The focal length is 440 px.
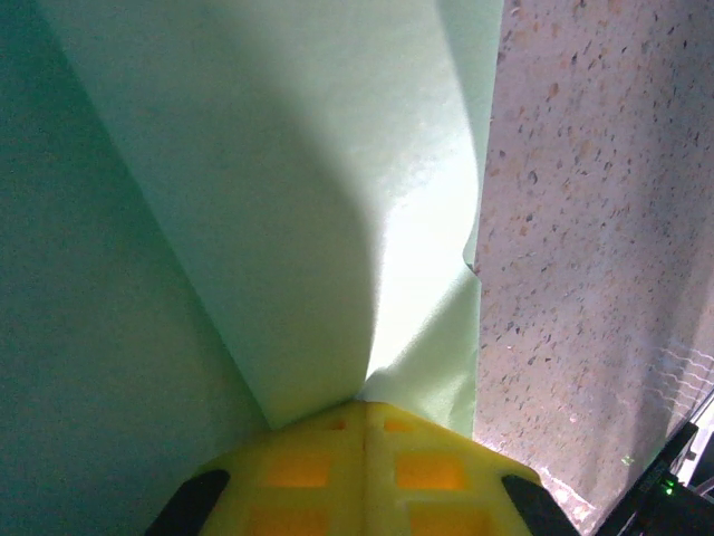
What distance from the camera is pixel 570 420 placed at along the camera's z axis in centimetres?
19.0

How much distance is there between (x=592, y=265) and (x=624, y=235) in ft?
0.068

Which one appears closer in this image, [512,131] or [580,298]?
[512,131]

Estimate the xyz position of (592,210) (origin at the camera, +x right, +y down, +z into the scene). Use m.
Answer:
(0.071, -0.017, 0.130)

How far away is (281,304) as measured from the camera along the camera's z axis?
0.229 ft

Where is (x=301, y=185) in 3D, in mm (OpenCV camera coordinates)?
(-8, -12, 65)

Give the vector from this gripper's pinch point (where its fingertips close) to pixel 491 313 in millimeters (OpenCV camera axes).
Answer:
(34, -22, 21)

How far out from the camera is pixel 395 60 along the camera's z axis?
0.067 meters

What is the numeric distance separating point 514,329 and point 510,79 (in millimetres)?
69

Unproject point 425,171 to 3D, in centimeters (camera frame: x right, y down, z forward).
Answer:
(1.2, -1.7, 7.9)

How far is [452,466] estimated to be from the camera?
69mm

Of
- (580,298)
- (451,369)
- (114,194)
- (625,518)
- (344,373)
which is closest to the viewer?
(114,194)

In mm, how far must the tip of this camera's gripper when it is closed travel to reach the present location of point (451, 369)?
28

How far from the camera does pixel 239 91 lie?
0.179 ft

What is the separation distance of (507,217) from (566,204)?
0.028 meters

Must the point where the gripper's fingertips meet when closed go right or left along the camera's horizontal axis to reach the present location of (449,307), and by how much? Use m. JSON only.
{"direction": "right", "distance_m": 0.020}

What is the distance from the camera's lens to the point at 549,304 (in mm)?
134

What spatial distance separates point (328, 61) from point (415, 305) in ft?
0.164

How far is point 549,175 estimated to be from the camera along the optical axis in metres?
0.108

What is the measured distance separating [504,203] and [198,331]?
0.237 feet

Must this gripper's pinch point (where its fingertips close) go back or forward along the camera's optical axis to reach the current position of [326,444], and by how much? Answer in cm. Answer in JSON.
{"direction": "back", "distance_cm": 2.1}

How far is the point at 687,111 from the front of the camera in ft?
0.491

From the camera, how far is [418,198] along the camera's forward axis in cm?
8.0

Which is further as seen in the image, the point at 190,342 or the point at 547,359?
the point at 547,359

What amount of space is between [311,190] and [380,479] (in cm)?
4.4

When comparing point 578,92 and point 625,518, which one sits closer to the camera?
point 578,92

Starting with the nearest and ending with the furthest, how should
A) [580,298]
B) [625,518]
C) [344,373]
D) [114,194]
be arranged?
[114,194] → [344,373] → [580,298] → [625,518]
